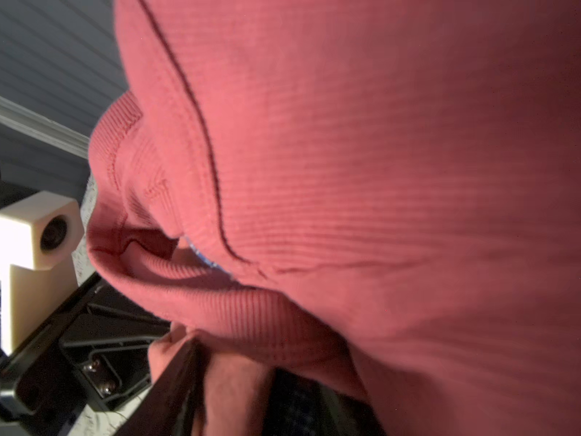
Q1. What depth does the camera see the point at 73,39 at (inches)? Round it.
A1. 16 in.

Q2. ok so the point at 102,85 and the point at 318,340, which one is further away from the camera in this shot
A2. Probably the point at 102,85.

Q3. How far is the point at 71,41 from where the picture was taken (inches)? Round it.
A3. Estimated at 16 in.

